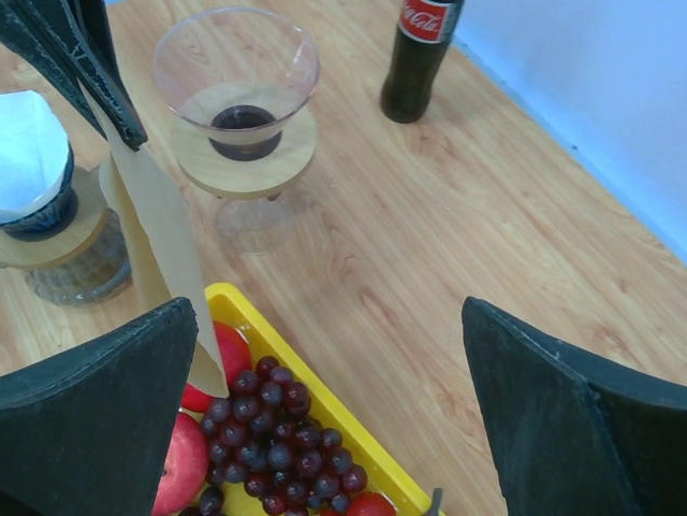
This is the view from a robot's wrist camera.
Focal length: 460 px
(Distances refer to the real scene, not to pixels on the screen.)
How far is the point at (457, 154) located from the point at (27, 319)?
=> They're about 51.0 centimetres apart.
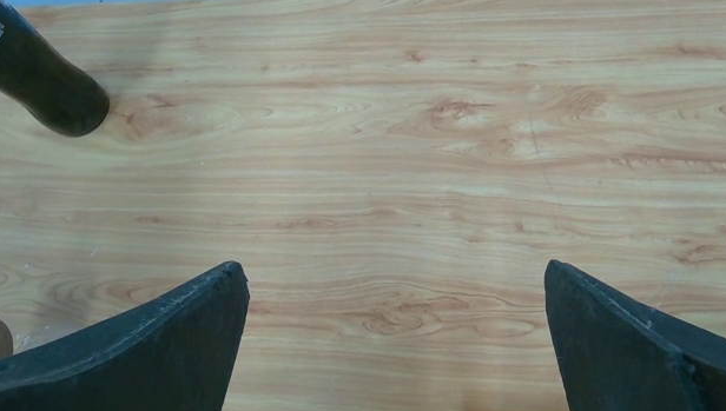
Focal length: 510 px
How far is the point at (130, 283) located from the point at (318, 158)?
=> They're about 19.6 centimetres apart.
